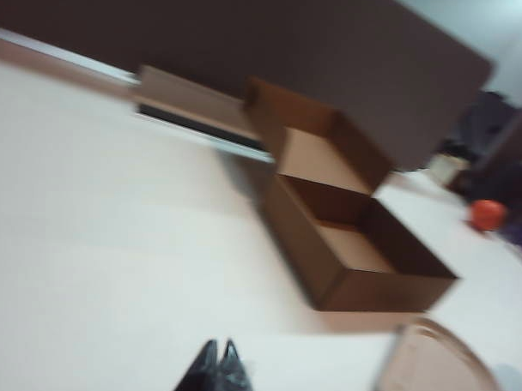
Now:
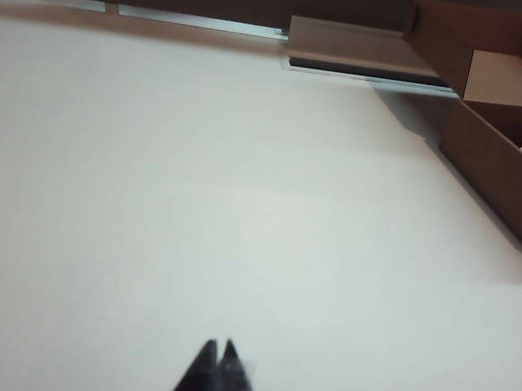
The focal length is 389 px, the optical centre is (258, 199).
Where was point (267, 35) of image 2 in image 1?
[116, 75]
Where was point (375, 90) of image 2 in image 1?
[214, 149]
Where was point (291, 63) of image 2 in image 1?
[141, 111]
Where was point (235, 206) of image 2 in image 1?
[62, 261]
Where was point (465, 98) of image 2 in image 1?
[283, 172]
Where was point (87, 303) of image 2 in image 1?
out of view
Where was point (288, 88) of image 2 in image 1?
[132, 136]
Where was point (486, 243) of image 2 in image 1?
[289, 298]
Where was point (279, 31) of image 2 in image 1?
[128, 74]
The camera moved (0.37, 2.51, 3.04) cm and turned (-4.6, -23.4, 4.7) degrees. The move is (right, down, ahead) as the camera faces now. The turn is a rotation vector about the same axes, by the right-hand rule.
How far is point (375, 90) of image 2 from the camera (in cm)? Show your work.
Same point in image 1: (214, 149)
Lens distortion: small
Corrected for the turn = (214, 149) rotated by (4.6, 23.4, -4.7) degrees = (371, 111)
Disparity in y = 111 − 90 = 21 px
Pixels from centre = 111 − 199 = -88 px
Depth = (focal length × move down − pixels from centre × move ahead) ÷ disparity = (389 × 2.51 − (-88) × 3.04) ÷ 21 = (976.39 − (-267.52)) ÷ 21 = 1243.91 ÷ 21 = 59.2 cm
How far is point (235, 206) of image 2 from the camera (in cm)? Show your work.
Same point in image 1: (62, 261)
Lens distortion: small
Corrected for the turn = (62, 261) rotated by (4.6, 23.4, -4.7) degrees = (240, 232)
Disparity in y = 232 − 206 = 26 px
Pixels from centre = 232 − 199 = 33 px
Depth = (focal length × move down − pixels from centre × move ahead) ÷ disparity = (389 × 2.51 − 33 × 3.04) ÷ 26 = (976.39 − 100.32) ÷ 26 = 876.07 ÷ 26 = 33.7 cm
